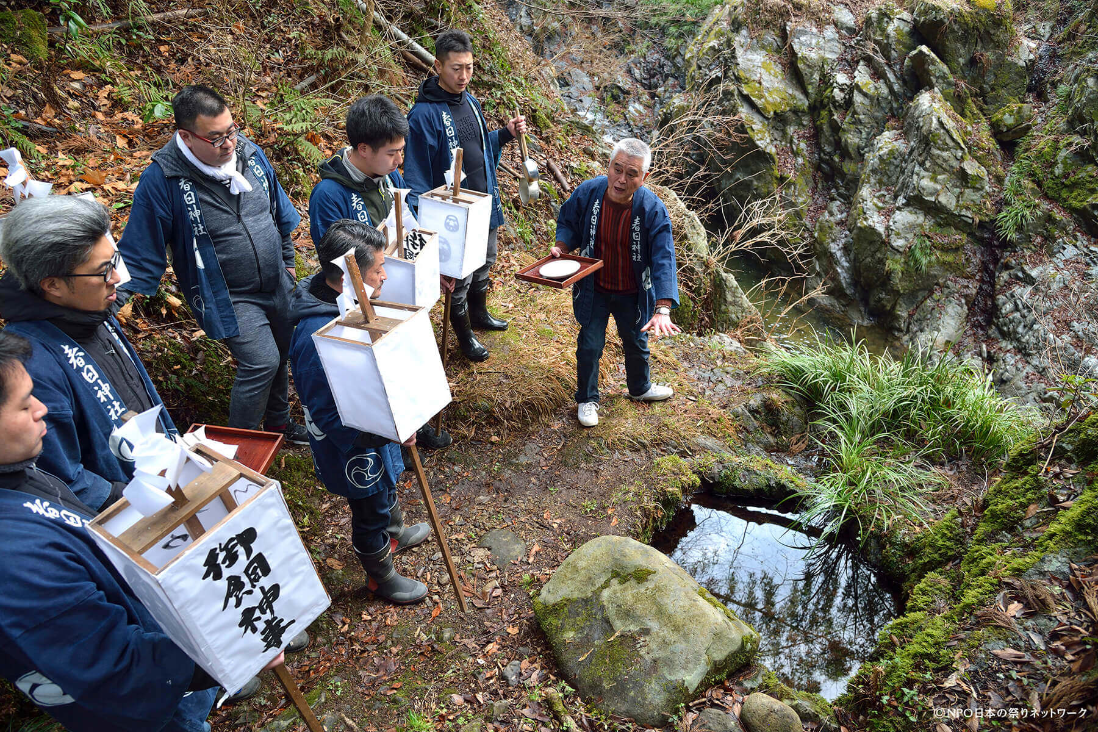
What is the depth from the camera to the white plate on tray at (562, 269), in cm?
445.7
